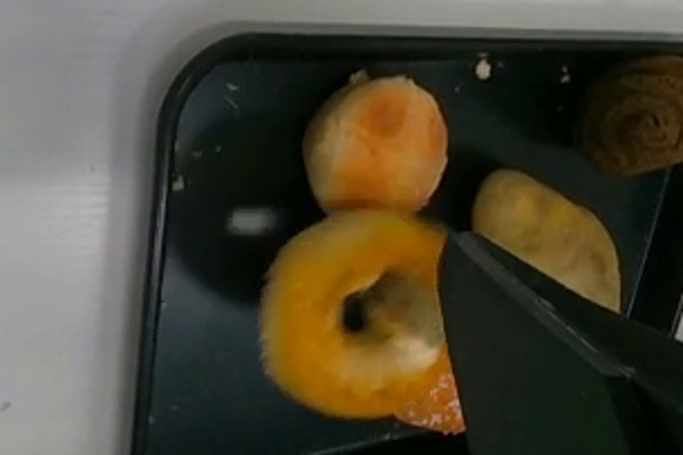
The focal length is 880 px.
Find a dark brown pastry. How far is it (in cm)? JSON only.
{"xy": [659, 110], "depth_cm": 40.7}
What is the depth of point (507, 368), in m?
0.12
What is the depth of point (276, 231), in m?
0.39
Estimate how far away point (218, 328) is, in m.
0.40
